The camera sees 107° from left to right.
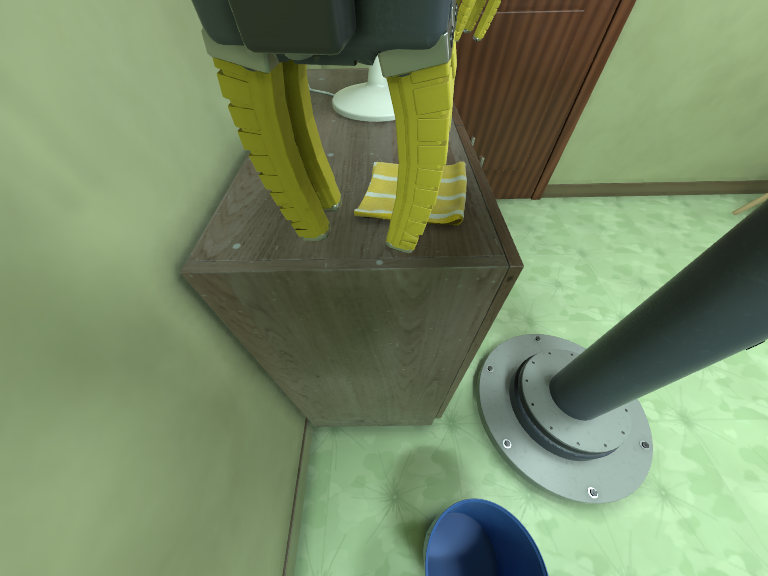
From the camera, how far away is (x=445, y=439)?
0.945 metres

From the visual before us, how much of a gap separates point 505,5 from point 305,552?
1.949 meters

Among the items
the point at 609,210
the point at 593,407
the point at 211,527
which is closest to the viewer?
the point at 211,527

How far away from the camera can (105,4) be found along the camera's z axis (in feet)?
0.888

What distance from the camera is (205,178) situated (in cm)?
41.8

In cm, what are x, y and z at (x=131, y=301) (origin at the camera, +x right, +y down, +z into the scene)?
(-26.0, 1.4, 29.3)

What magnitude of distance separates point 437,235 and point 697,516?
3.873 ft

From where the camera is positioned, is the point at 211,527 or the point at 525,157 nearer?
the point at 211,527

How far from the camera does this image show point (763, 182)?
170.3cm

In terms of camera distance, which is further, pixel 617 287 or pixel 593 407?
pixel 617 287

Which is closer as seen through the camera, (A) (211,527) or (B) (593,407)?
(A) (211,527)

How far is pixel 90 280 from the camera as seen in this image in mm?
252

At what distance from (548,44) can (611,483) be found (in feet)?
5.270

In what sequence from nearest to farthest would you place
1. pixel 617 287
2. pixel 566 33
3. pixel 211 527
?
1. pixel 211 527
2. pixel 566 33
3. pixel 617 287

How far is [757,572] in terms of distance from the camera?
74.2cm

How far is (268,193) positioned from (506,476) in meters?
1.017

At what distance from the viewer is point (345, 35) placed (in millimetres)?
85

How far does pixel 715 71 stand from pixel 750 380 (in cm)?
133.6

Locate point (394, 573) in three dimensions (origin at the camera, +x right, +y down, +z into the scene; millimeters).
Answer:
(28, 753, 750)

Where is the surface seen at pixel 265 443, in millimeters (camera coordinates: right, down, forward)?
(-253, 332, 607)

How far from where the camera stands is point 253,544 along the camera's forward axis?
54.5 cm

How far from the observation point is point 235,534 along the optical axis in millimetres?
482

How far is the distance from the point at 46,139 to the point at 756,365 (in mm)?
1939
